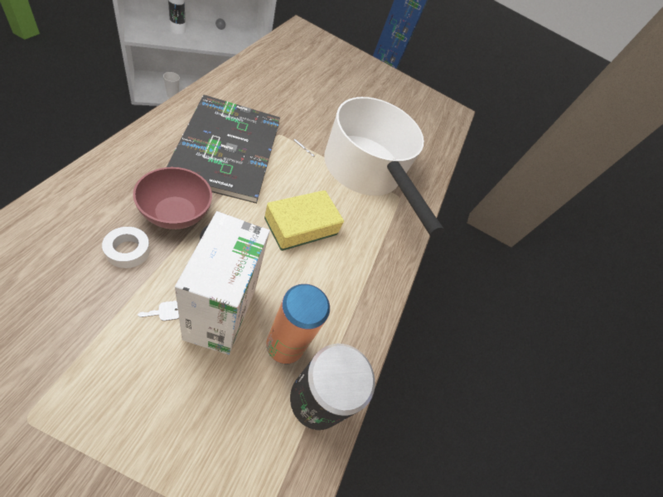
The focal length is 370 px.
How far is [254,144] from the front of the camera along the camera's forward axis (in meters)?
0.674

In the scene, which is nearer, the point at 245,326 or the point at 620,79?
the point at 245,326

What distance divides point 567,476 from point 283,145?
1428mm

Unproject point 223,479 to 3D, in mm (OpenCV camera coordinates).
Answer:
(-118, 251, 401)

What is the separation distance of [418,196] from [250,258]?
11.87 inches

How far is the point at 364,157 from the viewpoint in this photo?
634 millimetres

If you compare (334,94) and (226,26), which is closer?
(334,94)

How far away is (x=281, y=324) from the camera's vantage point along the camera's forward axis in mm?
404

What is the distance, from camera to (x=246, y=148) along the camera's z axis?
2.176 feet

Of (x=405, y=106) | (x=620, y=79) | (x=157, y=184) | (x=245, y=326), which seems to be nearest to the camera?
(x=245, y=326)

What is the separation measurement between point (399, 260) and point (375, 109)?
31.5 cm

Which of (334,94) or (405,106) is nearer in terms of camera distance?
(334,94)

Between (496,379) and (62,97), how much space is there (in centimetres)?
207.9

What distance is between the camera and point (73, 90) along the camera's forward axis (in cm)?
157.6

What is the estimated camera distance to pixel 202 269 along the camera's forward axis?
36.6cm

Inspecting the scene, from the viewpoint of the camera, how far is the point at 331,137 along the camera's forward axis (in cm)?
68.5

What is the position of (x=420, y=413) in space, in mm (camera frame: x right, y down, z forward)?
(297, 551, 1231)

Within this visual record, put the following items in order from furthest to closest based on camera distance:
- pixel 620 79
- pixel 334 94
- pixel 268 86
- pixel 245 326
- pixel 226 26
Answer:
pixel 226 26
pixel 620 79
pixel 334 94
pixel 268 86
pixel 245 326

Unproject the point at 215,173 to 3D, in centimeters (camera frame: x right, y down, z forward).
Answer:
(-19.3, -12.4, 61.2)

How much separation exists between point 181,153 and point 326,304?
0.392m

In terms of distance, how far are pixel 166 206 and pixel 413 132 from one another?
1.540ft

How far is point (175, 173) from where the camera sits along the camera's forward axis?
1.845 ft

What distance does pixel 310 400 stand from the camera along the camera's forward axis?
38.5cm
